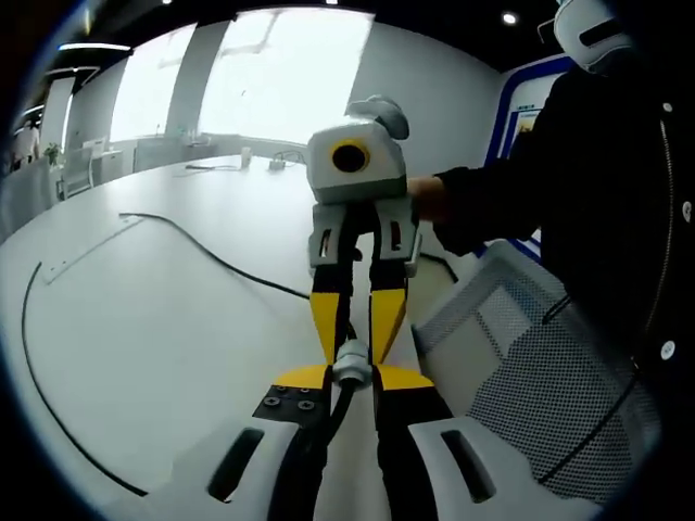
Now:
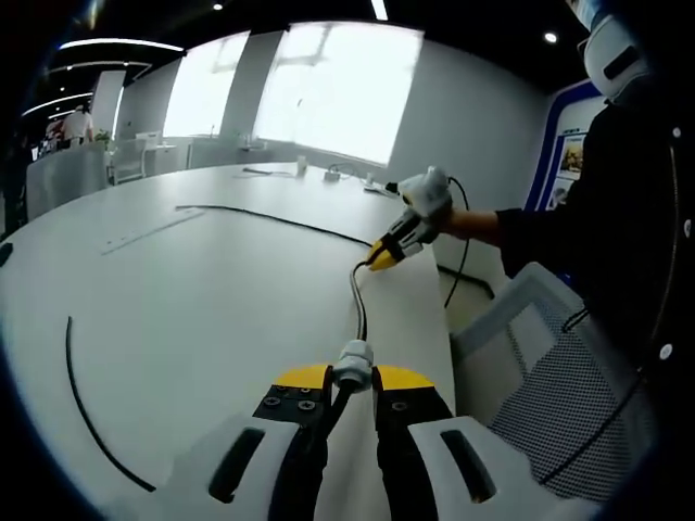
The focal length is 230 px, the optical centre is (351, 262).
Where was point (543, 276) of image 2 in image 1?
[512, 256]
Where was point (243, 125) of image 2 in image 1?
[188, 121]
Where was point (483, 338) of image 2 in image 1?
[451, 323]
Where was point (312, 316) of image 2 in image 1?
[263, 322]
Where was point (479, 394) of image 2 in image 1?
[455, 383]
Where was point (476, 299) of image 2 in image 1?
[436, 278]
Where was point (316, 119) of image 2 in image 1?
[261, 108]
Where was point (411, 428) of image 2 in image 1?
on the gripper
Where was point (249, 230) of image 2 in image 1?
[192, 232]
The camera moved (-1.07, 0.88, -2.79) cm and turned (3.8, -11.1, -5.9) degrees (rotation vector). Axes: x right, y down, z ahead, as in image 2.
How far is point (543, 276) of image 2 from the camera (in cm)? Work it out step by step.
Same point in image 1: (512, 256)
Lens distortion: too large to triangulate
Depth ≈ 21.2 cm
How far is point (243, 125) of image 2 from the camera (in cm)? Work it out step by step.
Same point in image 1: (188, 121)
Lens distortion: too large to triangulate
Depth ≈ 252.3 cm
